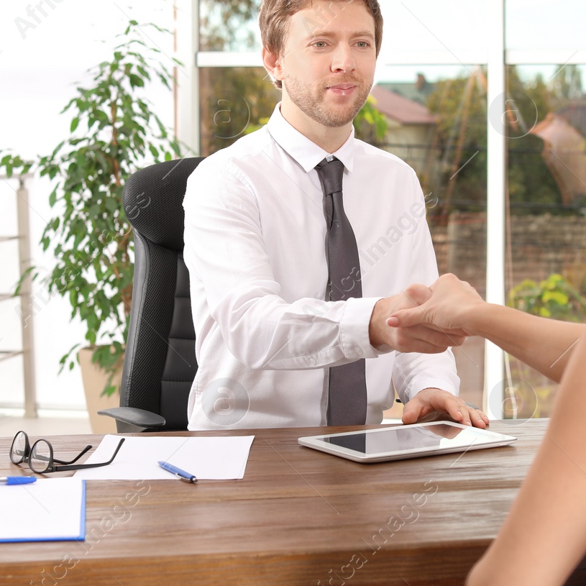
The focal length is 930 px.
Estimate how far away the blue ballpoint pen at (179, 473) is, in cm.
128.5
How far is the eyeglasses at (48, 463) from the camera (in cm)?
136.2
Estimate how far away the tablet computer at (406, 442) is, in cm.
145.8
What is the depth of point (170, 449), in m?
1.373
